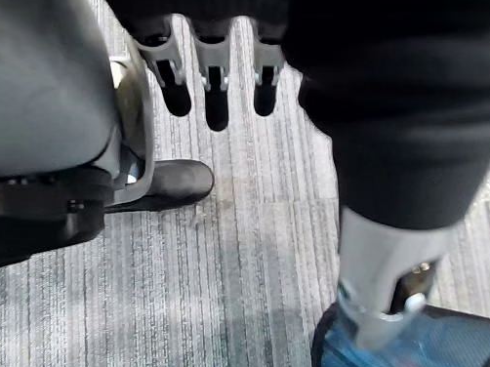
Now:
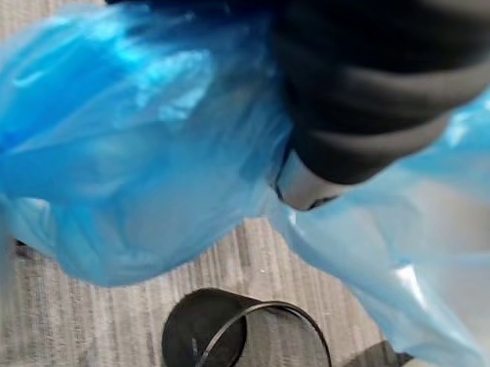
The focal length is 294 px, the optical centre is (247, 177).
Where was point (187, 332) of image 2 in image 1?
[327, 353]
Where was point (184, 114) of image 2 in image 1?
out of view
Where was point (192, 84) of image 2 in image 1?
out of view
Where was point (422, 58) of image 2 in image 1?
on the gripper
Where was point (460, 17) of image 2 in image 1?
on the gripper
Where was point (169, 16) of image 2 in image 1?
out of view
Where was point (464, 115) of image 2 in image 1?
out of view
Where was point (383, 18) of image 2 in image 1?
on the gripper
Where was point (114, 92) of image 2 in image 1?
out of view
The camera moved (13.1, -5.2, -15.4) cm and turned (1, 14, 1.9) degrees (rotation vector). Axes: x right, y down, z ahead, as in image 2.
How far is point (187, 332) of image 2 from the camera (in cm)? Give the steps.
Match in image 1: (327, 353)
Lens distortion: small
Without the rotation = (327, 353) rotated by (-1, -14, -1.9) degrees = (259, 352)
Shift in x = 259 - 187 = 72 px
Pixels from centre = 259 - 247 = 12 px
Depth = (focal length · move right - pixels from centre · move ahead) / shift = (294 · 13.1 - 12 · (-15.4)) / 72 = (3851.4 - (-184.8)) / 72 = 4036.2 / 72 = 56.1 cm
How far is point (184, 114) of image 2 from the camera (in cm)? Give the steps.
Match in image 1: out of view, so can't triangulate
Depth ≈ 7.4 cm
